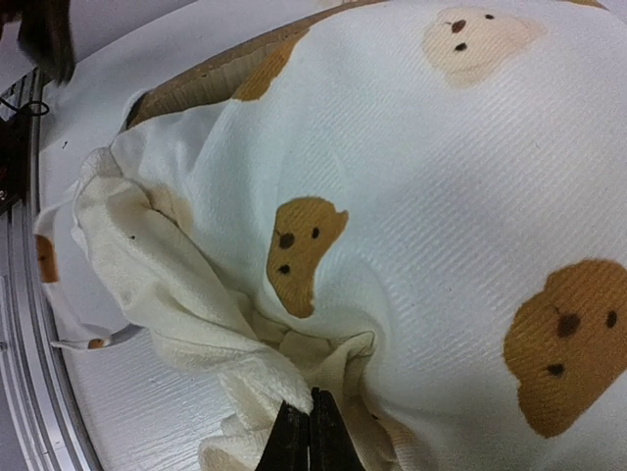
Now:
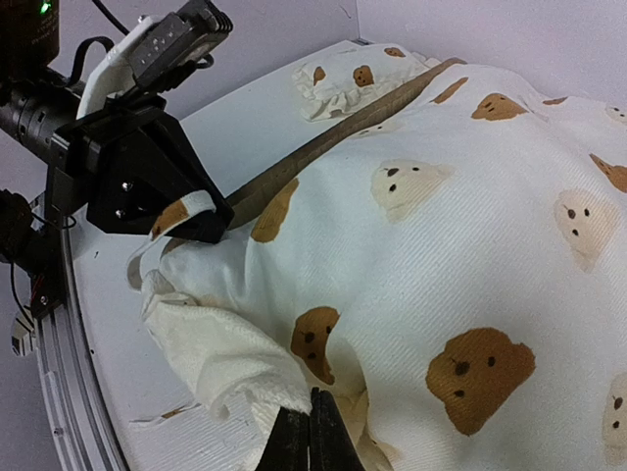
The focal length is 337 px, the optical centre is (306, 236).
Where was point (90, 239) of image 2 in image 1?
[61, 127]
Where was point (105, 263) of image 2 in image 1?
[73, 154]
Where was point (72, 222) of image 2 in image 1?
[44, 109]
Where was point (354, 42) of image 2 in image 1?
out of view
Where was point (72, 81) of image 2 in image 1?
moved
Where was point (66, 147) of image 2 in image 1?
out of view
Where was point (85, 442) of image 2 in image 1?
[29, 359]
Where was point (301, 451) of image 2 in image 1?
on the gripper
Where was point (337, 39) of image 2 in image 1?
out of view
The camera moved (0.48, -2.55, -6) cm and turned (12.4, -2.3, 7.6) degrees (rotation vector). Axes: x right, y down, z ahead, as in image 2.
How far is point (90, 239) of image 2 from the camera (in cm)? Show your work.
Match in image 1: (61, 127)
Lens distortion: too large to triangulate
Depth: about 46.8 cm
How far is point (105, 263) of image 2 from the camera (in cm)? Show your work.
Match in image 1: (73, 154)
Lens distortion: too large to triangulate
Depth: about 43.3 cm
